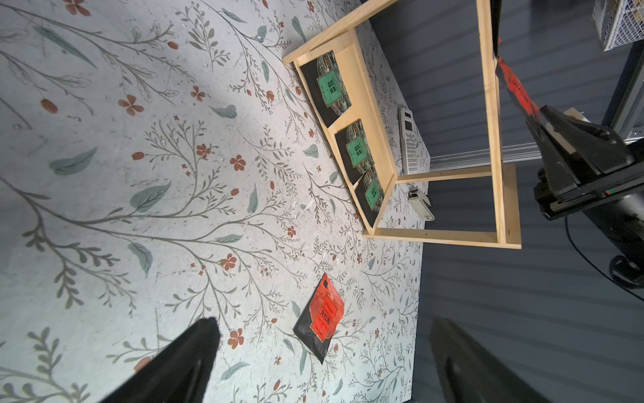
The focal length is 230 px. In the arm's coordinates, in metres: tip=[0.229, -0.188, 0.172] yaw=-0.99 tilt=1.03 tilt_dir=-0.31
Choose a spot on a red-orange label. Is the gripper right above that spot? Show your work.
Red-orange label: at (320, 325)
Going straight down, the gripper lands at: (174, 277)
Offset right in the image ≈ 0.188 m
Offset up in the image ≈ -0.092 m
Image right, in the arm's axes = (cos(yaw), sin(yaw)) = (cos(-0.99), sin(-0.99)) = (0.549, -0.836)
Image up, in the arm's axes = (-sin(yaw), cos(yaw)) = (0.836, 0.549)
Move = offset right · image right + offset up · image up = 0.188 · (0.549, -0.836) + (-0.092) · (0.836, 0.549) = (0.026, -0.208) m
New position = tip + move = (0.229, -0.188) + (0.026, -0.208) = (0.255, -0.396) m
Length of the move = √(0.026² + (-0.208)²) = 0.210 m
Lined up (within 0.02 m)? 0.210 ≥ 0.02, so no
